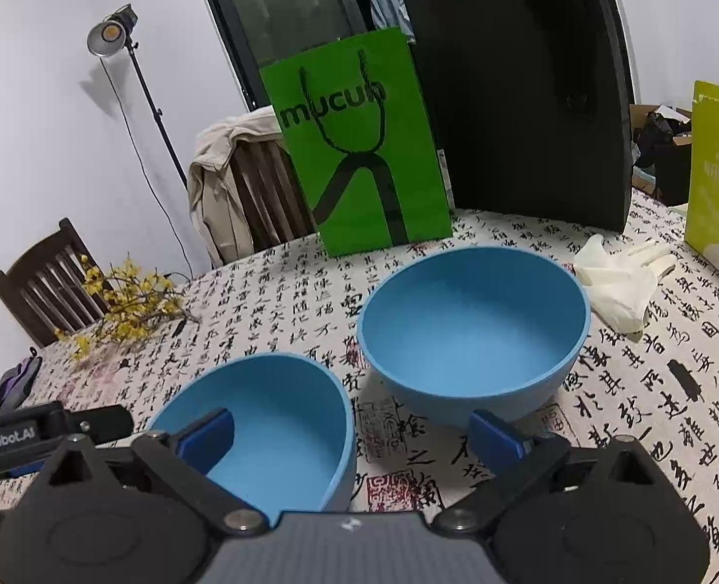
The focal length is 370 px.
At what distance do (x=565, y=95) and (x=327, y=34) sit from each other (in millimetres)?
1716

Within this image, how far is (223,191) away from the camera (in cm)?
110.3

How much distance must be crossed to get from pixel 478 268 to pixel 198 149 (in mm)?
1071

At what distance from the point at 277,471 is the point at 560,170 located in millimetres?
440

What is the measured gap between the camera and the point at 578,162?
1.185 feet

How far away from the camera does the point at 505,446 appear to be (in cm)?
9.4

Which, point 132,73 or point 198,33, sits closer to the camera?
point 132,73

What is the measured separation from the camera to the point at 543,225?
430mm

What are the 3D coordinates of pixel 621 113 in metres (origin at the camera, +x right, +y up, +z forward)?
(0.287, 0.206, 0.291)

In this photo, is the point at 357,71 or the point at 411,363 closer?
the point at 411,363

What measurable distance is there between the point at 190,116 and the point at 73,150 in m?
0.589

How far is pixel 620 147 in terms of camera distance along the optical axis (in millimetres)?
312

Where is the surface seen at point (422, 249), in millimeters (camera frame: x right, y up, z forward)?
(79, 54, 457)

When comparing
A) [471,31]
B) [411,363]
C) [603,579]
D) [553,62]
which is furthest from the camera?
[471,31]

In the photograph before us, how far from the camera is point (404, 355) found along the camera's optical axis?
0.272 metres

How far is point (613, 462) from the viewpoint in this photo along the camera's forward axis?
0.065m

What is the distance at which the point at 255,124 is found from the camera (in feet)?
3.424

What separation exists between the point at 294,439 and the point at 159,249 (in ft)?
5.564

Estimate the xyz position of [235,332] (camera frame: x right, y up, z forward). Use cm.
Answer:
(-14.9, -4.7, 42.3)

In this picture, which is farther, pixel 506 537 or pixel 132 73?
pixel 132 73

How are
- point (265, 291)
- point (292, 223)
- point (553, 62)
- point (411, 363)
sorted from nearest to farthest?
point (411, 363)
point (553, 62)
point (265, 291)
point (292, 223)

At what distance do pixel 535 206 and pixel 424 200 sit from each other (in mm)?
154

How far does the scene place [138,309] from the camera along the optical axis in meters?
0.502
